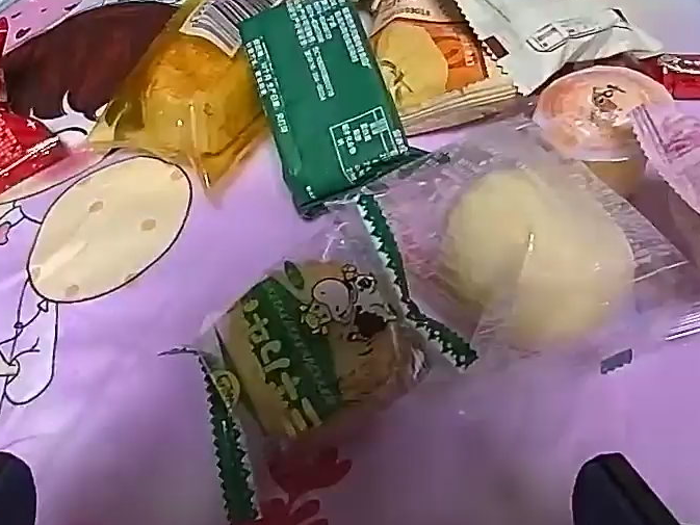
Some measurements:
1. After a horizontal flip (left swapped with right), which half of the image would the yellow packet seen at (189, 103) be in, right or left?
(A) left
(B) right
(B)
2. If you had to point to where the barcode seen at (236, 0) is, would you point left or right of centre?
(A) left
(B) right
(A)
3. Turning the picture 90 degrees clockwise into portrait, which half would hold the barcode seen at (236, 0), the top or bottom?
(A) bottom
(B) top
(B)
4. If the yellow packet seen at (189, 103) should be pushed away from the green packet seen at (329, 107), do the fingers go on its right or left side in the camera image?
(A) left
(B) right
(B)
5. After turning the picture upside down, would the barcode seen at (236, 0) end up nearer the top edge than the yellow packet seen at (189, 103)?
(A) yes
(B) no
(B)
